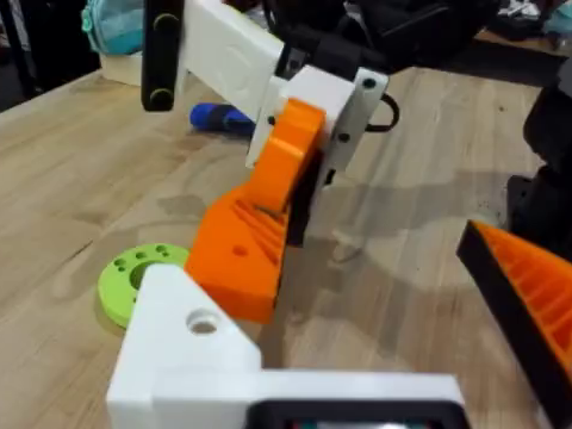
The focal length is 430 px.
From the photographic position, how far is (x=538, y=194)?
44.5cm

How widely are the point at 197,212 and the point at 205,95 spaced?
0.33 meters

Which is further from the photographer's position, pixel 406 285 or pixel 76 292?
pixel 406 285

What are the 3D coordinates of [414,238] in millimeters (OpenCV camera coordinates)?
(133, 26, 463)

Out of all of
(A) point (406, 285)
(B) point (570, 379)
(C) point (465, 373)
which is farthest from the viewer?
(A) point (406, 285)

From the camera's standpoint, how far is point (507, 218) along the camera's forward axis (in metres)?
0.51

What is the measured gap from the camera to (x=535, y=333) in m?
0.12

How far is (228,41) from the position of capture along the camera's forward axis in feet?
0.96

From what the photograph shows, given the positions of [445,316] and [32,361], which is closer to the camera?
[32,361]

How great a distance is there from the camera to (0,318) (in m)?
0.34

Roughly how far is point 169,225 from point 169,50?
0.18 meters

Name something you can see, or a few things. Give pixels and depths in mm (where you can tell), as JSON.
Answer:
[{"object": "holder", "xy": [191, 346]}, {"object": "wedge", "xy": [250, 238]}, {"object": "blue screwdriver", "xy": [218, 117], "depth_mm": 594}]

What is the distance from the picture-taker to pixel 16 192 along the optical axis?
0.47 metres

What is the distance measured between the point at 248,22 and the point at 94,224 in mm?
263

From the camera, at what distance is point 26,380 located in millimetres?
296

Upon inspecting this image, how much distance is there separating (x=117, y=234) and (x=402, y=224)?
0.985 feet

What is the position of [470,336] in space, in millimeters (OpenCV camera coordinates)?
(150, 100, 366)

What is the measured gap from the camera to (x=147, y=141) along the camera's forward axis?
58.5 cm
